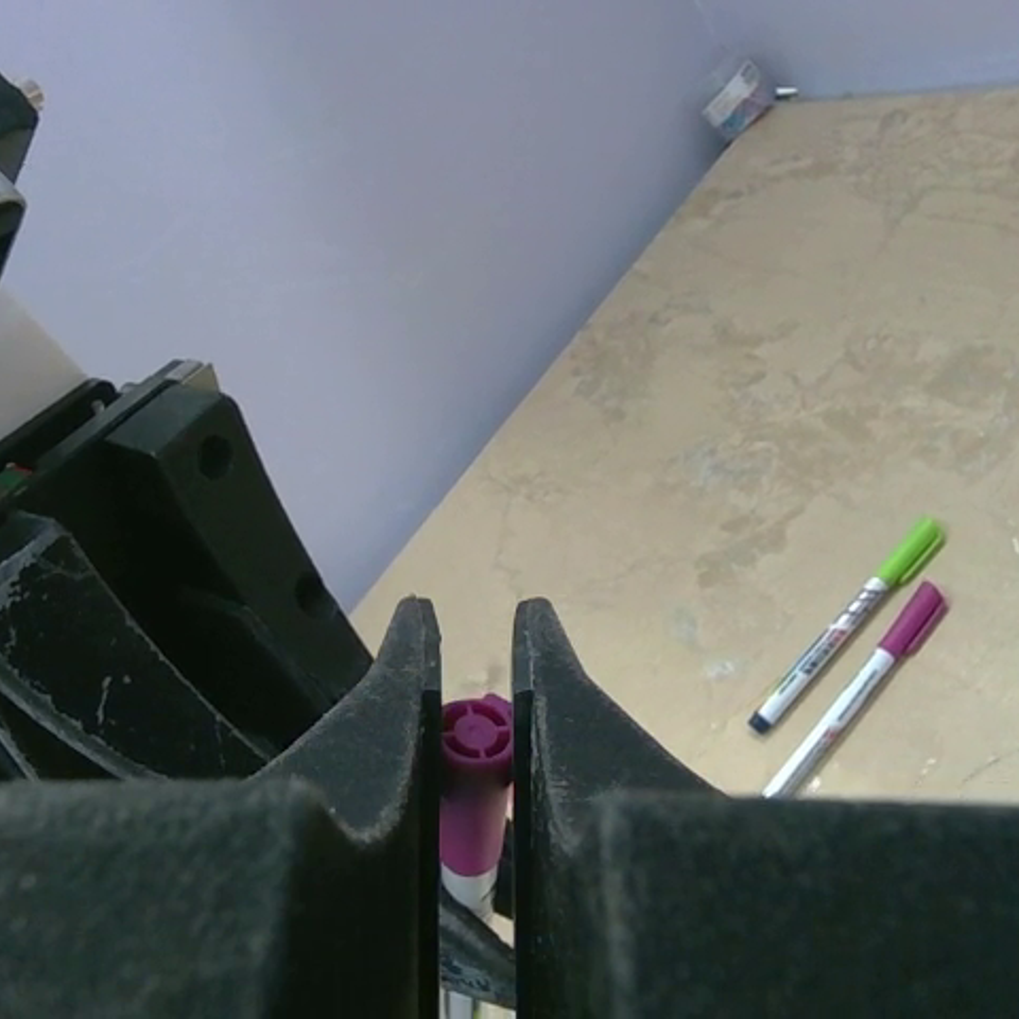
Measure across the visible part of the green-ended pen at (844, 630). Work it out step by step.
Real size ≈ 14.0 cm
Edges: (756, 731), (937, 525)
Apparent size = √((937 - 756)² + (731 - 525)²) = 274 px
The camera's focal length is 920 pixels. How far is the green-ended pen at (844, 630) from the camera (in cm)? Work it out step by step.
Distance from the camera = focal length × real size / apparent size = 920 × 14.0 / 274 = 47.0 cm
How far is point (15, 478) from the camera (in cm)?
14.6
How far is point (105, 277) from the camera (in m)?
0.62
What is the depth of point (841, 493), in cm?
52.3
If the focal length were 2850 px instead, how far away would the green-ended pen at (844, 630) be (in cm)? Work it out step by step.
Distance from the camera = focal length × real size / apparent size = 2850 × 14.0 / 274 = 145.6 cm
